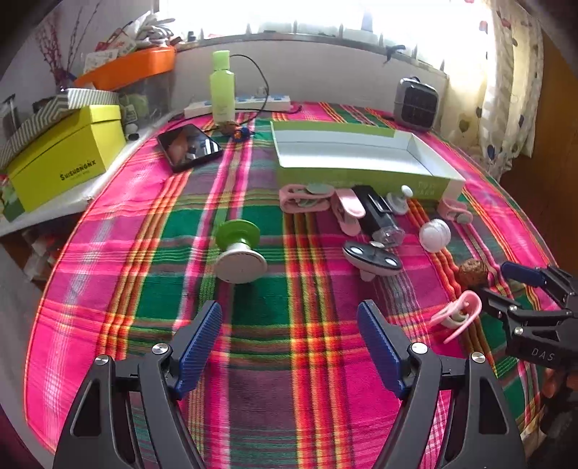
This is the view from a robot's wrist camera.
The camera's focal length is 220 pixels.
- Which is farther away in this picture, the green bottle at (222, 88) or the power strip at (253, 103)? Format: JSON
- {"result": "power strip"}
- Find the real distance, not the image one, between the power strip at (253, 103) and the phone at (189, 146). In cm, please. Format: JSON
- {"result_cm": 23.6}
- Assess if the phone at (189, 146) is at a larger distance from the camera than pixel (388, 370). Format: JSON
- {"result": true}
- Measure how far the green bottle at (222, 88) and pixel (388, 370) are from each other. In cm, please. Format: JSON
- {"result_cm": 44.7}
